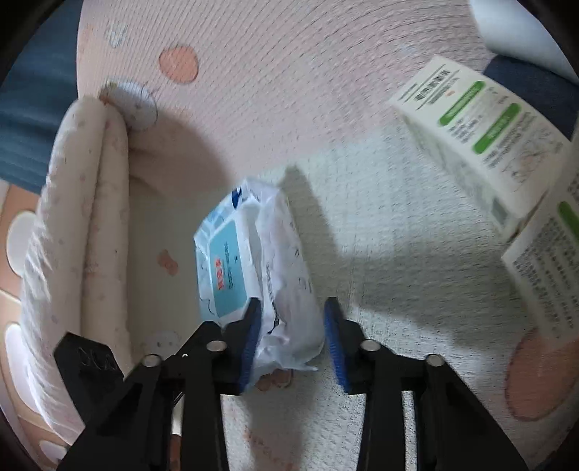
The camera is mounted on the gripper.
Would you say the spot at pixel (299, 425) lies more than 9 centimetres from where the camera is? yes
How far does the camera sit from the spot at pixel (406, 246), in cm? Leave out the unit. 11.3
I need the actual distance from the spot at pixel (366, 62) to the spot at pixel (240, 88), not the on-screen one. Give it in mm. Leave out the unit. 129
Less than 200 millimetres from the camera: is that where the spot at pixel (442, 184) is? yes
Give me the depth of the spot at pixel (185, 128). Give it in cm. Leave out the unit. 27.1
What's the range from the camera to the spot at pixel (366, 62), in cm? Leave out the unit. 11.4
